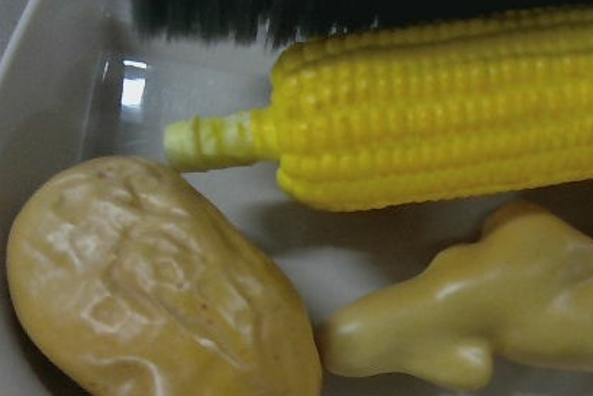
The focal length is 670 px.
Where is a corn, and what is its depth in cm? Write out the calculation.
Position in the image: (534, 97)
Edge pixels: (490, 16), (513, 188)
Size in the image = √((513 - 490)² + (188 - 16)²) = 174 px
True size ≈ 4.6 cm
Distance from the camera = focal length · true size / size in the image = 670 · 4.6 / 174 = 17.7 cm
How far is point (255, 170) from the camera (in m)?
0.217
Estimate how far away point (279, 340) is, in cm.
16.3
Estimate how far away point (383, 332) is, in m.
0.183
